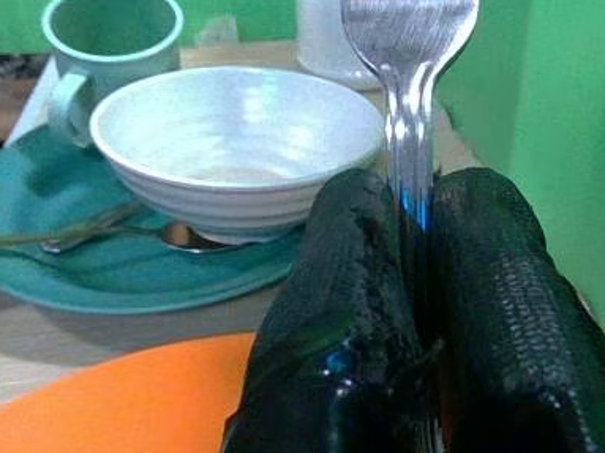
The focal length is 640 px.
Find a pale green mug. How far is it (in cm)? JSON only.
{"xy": [112, 32], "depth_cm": 39.5}
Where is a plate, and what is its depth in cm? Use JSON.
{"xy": [41, 185], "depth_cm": 35.3}
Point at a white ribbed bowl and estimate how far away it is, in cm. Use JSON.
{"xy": [228, 149], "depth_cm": 34.8}
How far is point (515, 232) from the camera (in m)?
0.073
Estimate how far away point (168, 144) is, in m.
0.340
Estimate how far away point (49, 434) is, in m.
0.230
